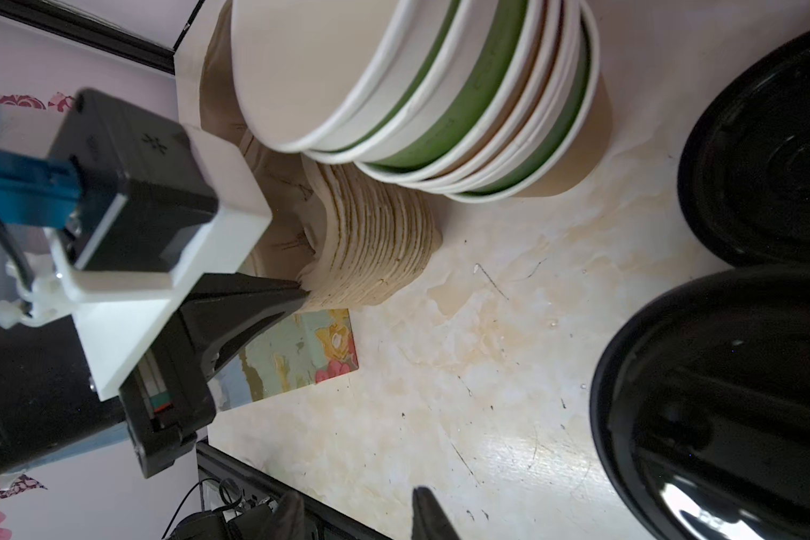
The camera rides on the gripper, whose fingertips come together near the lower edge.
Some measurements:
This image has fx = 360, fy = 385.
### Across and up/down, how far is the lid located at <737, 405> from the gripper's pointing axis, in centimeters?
Move 9.8 cm right and 2.4 cm up.

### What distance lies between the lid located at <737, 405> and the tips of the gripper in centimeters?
It measures 10.2 cm.

